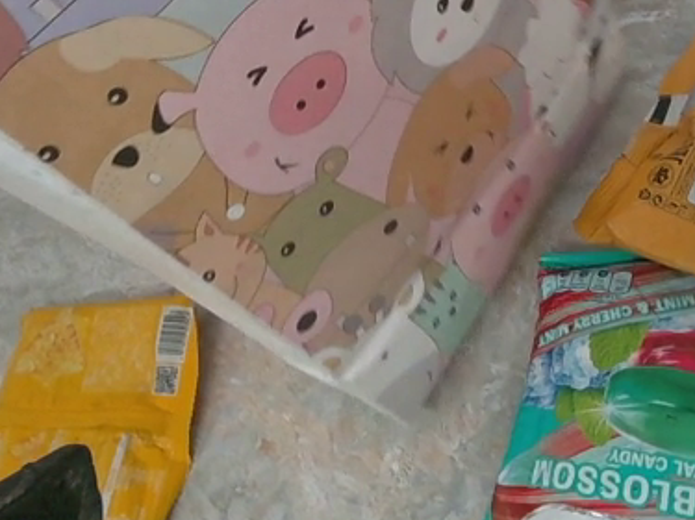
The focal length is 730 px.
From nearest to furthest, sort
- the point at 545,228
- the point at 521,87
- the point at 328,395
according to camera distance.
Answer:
the point at 521,87
the point at 545,228
the point at 328,395

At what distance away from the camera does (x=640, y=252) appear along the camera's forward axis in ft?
0.89

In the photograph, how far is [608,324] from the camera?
278 millimetres

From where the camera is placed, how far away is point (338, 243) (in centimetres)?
23.3

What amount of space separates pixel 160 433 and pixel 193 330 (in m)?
0.06

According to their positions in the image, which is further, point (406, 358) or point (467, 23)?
point (406, 358)

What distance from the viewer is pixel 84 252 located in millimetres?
491

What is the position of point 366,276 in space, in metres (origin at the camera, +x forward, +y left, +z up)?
(0.251, -0.007, -0.006)

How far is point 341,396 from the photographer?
0.36 m

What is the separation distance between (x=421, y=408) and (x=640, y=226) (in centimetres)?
12.6

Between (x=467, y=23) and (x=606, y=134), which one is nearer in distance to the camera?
(x=467, y=23)

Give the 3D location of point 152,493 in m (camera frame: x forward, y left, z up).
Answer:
(0.375, 0.094, -0.114)

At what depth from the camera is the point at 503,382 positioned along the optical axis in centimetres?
32.1

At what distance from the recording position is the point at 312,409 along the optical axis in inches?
14.25

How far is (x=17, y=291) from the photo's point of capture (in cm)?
50.7

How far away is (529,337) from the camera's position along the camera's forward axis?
0.32m

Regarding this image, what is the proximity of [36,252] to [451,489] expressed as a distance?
0.34 meters

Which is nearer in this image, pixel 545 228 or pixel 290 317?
pixel 290 317

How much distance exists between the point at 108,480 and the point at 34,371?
0.294 ft

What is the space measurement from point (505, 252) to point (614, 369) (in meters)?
0.07

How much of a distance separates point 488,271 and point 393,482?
10.3 centimetres

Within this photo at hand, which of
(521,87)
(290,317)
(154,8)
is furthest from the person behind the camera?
(521,87)

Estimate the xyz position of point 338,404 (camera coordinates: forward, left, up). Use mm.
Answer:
(356, 4, -69)
